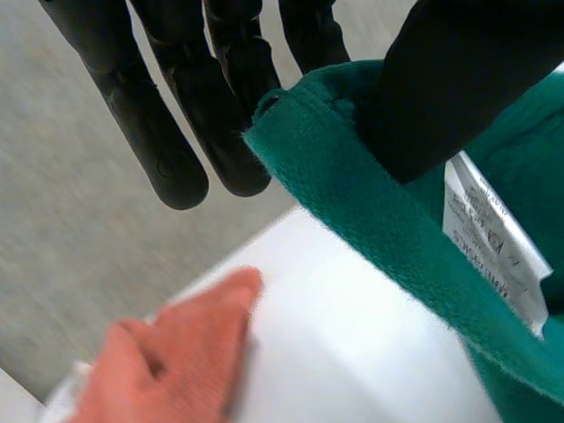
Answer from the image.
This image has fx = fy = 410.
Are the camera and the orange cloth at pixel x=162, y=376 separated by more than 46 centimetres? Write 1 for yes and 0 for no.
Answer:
0
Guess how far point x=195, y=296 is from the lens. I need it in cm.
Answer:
63.2 centimetres
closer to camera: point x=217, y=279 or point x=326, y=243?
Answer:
point x=326, y=243
